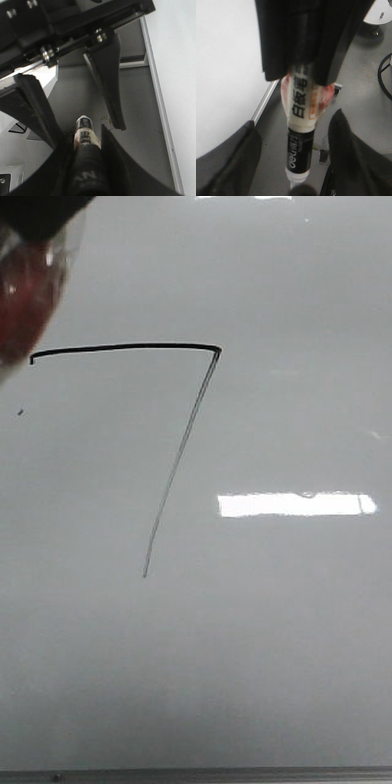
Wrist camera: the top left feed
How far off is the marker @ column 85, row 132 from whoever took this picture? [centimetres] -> About 11.4 cm
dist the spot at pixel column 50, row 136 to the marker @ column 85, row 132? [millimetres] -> About 48 mm
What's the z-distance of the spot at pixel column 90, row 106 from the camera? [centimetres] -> About 125.4 cm
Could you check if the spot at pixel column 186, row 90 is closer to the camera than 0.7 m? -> Yep
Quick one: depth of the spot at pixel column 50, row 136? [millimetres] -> About 151 mm
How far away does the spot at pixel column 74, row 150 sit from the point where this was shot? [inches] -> About 3.6 in
